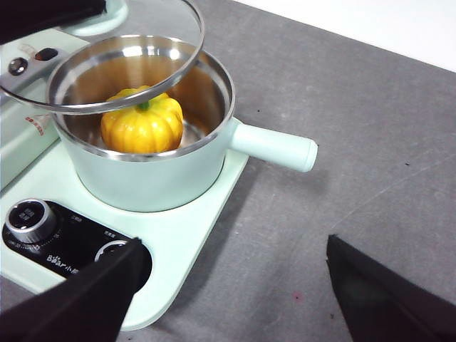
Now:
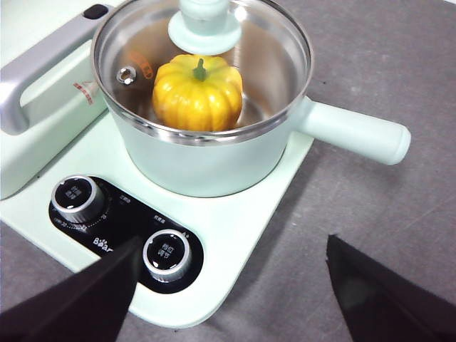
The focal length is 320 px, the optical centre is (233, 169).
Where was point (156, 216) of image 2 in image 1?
[106, 232]
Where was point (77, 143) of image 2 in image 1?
[29, 171]
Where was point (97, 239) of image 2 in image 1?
[50, 256]
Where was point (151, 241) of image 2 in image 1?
[102, 252]
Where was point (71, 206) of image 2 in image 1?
[25, 227]
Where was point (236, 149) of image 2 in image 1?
[177, 164]
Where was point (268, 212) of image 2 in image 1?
[209, 221]
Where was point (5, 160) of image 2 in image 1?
out of view
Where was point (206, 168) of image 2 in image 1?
[151, 183]
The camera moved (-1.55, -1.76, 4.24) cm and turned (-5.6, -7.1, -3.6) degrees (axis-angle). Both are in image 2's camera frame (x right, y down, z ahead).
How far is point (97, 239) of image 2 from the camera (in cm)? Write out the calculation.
In image 1: (50, 256)
Lens distortion: small
With the camera's turn undone = (50, 256) rotated by (5.6, 7.1, 3.6) degrees = (99, 210)
Shift in y = 210 − 239 = -29 px
Pixels from centre = 210 − 169 = 41 px
Depth = (focal length × move down − pixels from centre × move ahead) ÷ shift = (320 × (-1.76) − 41 × 4.24) ÷ (-29) = (-563.2 − 173.84) ÷ (-29) = -737.04 ÷ (-29) = 25.4 cm
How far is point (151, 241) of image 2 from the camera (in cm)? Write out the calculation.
In image 1: (102, 252)
Lens distortion: small
With the camera's turn undone = (102, 252) rotated by (5.6, 7.1, 3.6) degrees = (145, 210)
Shift in y = 210 − 241 = -31 px
Pixels from centre = 210 − 169 = 41 px
Depth = (focal length × move down − pixels from centre × move ahead) ÷ shift = (320 × (-1.76) − 41 × 4.24) ÷ (-31) = (-563.2 − 173.84) ÷ (-31) = -737.04 ÷ (-31) = 23.8 cm
